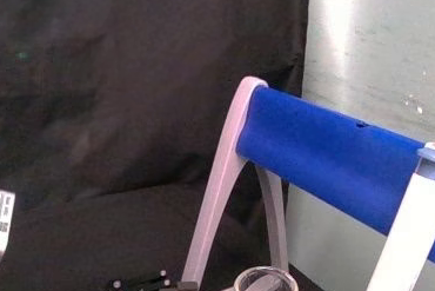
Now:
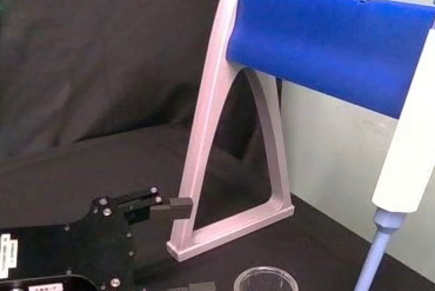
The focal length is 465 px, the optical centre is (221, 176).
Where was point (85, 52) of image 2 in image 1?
[104, 117]
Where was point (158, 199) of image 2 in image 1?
[166, 282]
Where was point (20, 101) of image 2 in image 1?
[40, 160]
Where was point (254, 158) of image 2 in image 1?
[257, 219]
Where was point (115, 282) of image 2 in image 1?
out of view
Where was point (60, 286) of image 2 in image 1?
out of view
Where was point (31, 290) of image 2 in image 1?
out of view
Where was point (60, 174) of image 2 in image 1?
[72, 232]
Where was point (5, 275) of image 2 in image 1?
out of view
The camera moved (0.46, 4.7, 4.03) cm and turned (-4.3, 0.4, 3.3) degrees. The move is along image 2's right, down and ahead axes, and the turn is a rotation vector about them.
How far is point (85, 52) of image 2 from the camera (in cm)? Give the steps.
Match in image 1: (104, 117)
Lens distortion: small
With the camera's turn undone = (104, 117) rotated by (4.3, -0.4, -3.3) degrees = (95, 88)
Parallax in y = 88 - 52 = 36 px
Pixels from centre = 88 - 176 = -88 px
Depth = (focal length · move down - pixels from centre · move ahead) / parallax = (465 · 4.7 - (-88) · 4.03) / 36 = (2185.5 - (-354.64)) / 36 = 2540.14 / 36 = 70.6 cm
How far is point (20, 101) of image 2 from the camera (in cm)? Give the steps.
Match in image 1: (40, 160)
Lens distortion: small
With the camera's turn undone = (40, 160) rotated by (4.3, -0.4, -3.3) degrees = (34, 135)
Parallax in y = 135 - 101 = 34 px
Pixels from centre = 135 - 176 = -41 px
Depth = (focal length · move down - pixels from centre · move ahead) / parallax = (465 · 4.7 - (-41) · 4.03) / 34 = (2185.5 - (-165.23)) / 34 = 2350.73 / 34 = 69.1 cm
